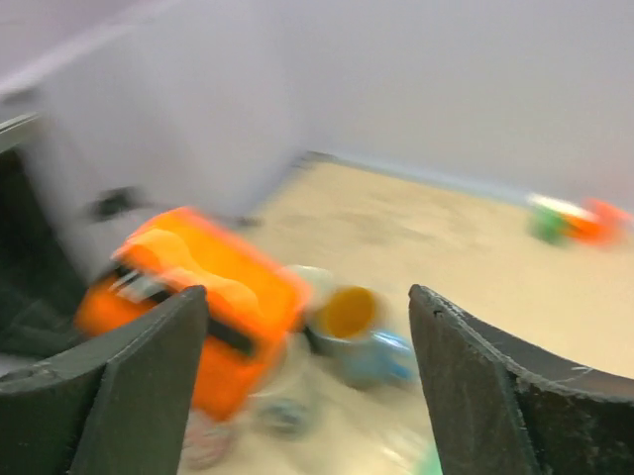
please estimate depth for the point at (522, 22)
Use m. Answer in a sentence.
The camera is separated from the point at (522, 22) by 0.559 m.
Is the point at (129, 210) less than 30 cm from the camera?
No.
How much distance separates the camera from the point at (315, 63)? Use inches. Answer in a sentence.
The point at (315, 63) is at a depth of 33.6 in.
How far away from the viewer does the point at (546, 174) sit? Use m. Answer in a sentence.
In this image, the depth of the point at (546, 174) is roughly 0.680 m.
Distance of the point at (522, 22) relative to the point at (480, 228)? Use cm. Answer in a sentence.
distance from the point at (480, 228) to the point at (522, 22) is roughly 29.7 cm
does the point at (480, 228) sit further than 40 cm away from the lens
Yes.
